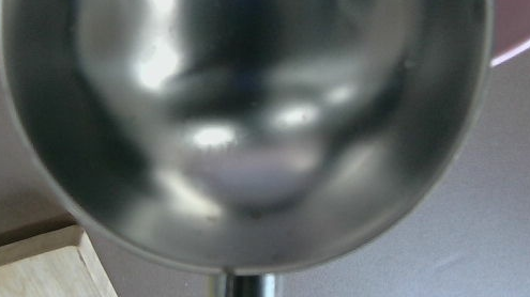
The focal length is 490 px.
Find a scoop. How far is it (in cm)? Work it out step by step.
Pixel: (243, 38)
Edge pixels: (12, 108), (474, 108)
Size in the image = 474 - 12 = 462 px
Real size ≈ 9.6 cm
Distance = focal length · real size / size in the image = 490 · 9.6 / 462 = 10.2 cm
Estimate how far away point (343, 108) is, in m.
0.109
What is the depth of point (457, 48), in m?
0.106
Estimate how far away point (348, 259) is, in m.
0.260
